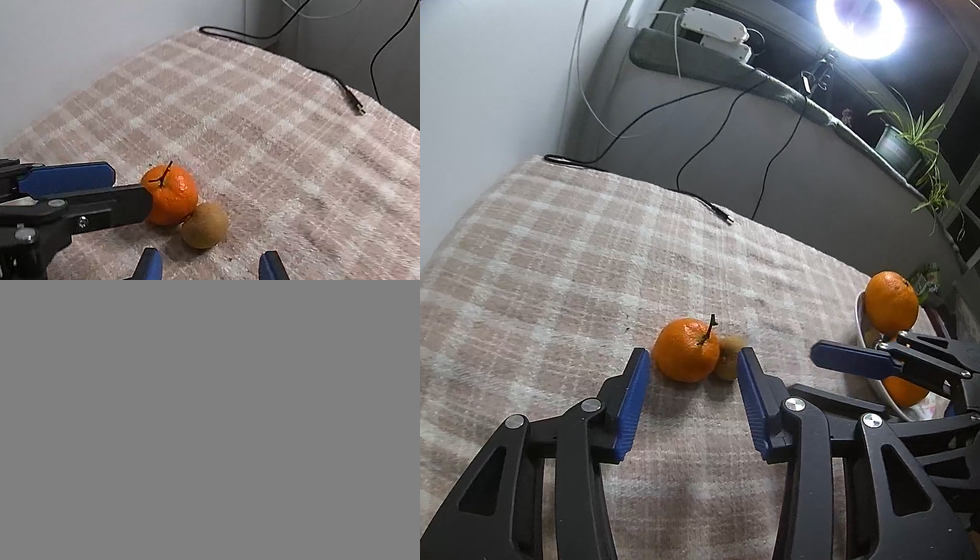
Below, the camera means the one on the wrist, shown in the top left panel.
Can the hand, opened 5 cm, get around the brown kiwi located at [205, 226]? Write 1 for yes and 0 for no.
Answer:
1
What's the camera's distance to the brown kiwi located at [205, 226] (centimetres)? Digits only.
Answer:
16.3
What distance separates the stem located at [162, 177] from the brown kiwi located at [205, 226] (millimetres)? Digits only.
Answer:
37
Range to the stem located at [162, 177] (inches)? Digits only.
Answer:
6.6
